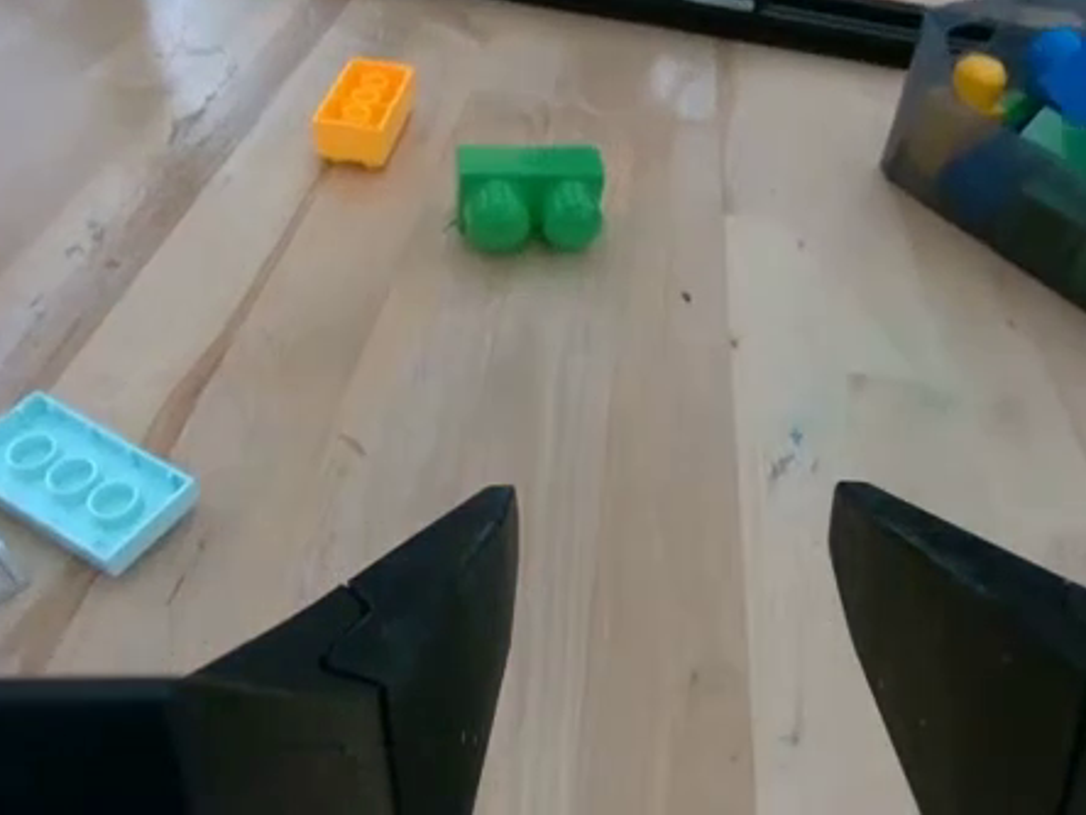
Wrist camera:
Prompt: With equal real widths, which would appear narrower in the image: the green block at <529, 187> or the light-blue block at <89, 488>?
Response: the green block

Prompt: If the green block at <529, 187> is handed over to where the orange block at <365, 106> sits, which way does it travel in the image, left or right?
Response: left

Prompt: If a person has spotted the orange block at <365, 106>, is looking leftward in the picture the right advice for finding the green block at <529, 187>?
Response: no

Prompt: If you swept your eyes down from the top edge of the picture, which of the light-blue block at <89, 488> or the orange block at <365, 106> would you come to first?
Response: the orange block

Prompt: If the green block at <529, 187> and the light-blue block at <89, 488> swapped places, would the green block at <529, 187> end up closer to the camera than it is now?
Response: yes

